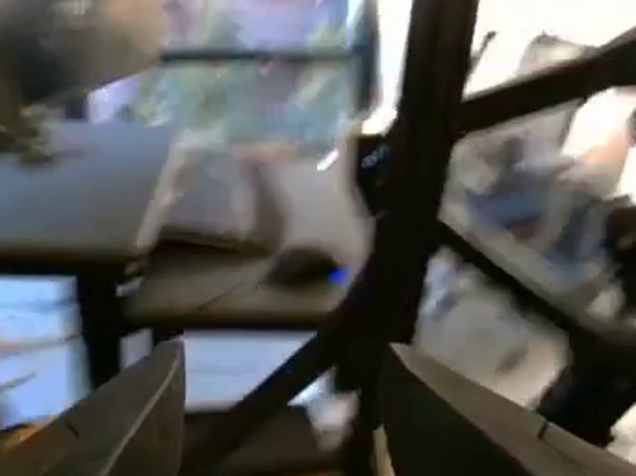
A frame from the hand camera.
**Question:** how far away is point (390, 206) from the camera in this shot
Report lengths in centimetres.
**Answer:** 42.6 cm

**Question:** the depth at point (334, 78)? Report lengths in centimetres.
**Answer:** 337.8 cm

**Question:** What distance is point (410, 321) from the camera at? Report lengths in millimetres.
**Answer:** 466 mm

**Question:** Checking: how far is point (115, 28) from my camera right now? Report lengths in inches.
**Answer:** 35.9 in

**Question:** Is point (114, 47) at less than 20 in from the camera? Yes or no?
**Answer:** no

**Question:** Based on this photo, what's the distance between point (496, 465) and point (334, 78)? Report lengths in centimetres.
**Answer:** 342.5 cm

